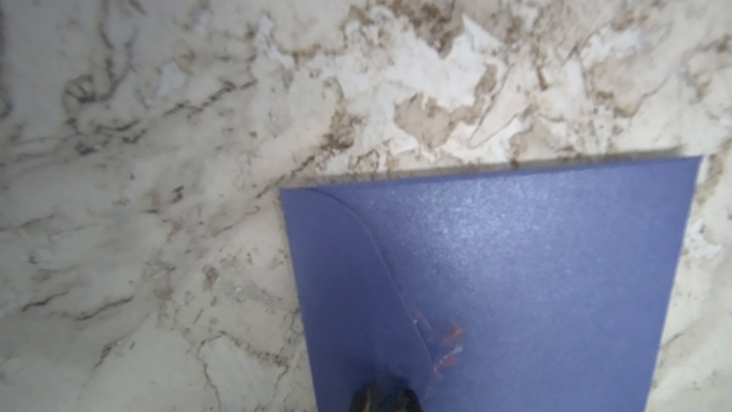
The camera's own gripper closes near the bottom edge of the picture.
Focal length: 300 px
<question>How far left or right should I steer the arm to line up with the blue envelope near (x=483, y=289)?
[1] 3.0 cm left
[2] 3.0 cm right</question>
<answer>[2] 3.0 cm right</answer>
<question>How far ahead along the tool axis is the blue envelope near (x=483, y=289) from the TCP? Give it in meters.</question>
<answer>0.009 m</answer>
